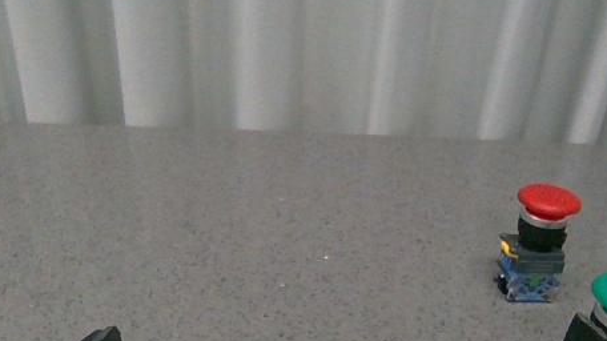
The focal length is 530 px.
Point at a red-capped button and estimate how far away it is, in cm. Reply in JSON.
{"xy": [553, 203], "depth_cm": 33.5}
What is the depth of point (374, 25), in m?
0.60
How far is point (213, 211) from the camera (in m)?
0.48
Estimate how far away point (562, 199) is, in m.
0.34
